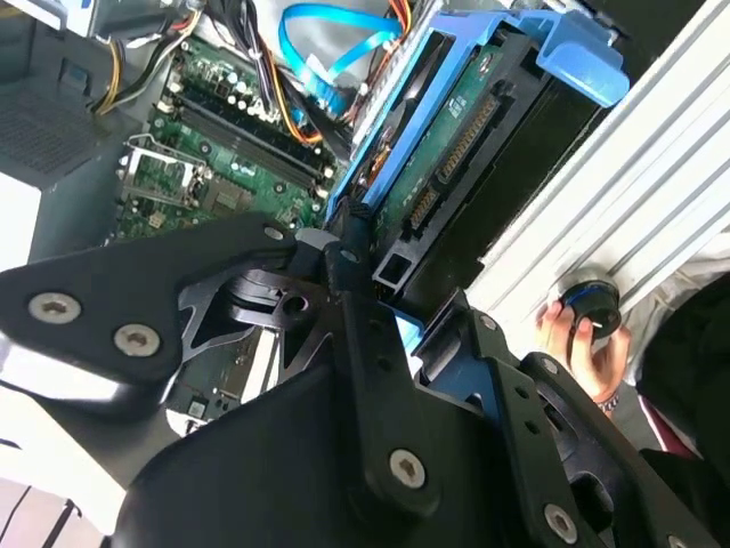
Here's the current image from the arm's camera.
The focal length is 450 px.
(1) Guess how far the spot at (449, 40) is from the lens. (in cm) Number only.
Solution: 15.5
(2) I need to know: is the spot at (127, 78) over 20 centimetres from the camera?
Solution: yes
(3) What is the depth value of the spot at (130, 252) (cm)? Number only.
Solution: 8.2
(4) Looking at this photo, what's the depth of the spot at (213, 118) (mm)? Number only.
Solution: 386
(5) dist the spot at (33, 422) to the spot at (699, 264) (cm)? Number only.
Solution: 88.2
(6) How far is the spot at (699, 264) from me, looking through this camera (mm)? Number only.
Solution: 719
